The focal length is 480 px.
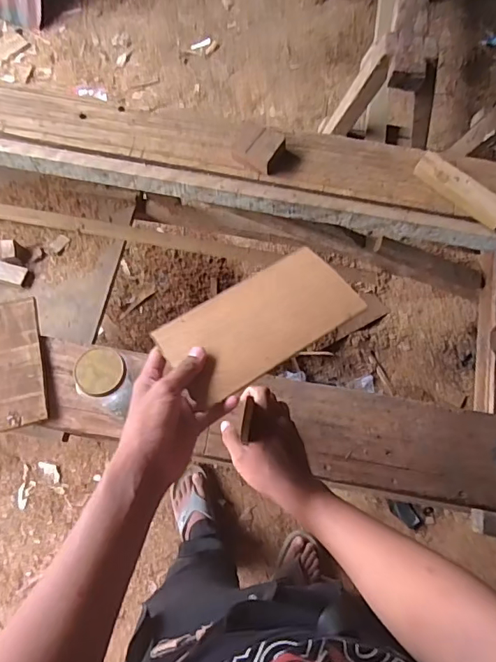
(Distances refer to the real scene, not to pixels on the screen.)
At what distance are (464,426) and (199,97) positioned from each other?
1455 mm

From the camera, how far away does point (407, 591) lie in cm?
40.9

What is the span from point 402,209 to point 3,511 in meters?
1.28

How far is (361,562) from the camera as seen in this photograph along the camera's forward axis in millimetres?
456

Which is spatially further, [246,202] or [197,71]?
[197,71]

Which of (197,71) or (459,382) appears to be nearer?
(459,382)

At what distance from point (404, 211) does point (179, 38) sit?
130.5cm

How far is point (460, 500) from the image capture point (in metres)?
0.70

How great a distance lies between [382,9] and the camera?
4.323ft

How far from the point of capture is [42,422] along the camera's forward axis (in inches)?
28.72

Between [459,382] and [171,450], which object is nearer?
[171,450]

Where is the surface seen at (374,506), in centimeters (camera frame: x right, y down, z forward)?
(35.3, 49.1, 134.4)

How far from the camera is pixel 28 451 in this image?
1388 mm

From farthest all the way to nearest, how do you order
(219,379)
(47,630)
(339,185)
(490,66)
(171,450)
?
(490,66) → (339,185) → (219,379) → (171,450) → (47,630)

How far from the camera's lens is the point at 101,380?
606 millimetres

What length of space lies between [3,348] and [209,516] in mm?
756

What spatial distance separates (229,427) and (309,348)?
2.699 ft

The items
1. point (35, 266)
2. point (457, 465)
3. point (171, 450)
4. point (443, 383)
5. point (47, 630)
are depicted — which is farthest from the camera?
point (443, 383)

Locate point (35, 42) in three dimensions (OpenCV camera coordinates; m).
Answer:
(-0.773, -1.047, 1.747)

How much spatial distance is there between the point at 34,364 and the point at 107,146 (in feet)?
1.40

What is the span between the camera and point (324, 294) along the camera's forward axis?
53.3 cm

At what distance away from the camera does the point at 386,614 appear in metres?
0.42

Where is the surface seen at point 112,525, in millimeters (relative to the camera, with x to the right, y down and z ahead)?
(-113, 162, 401)
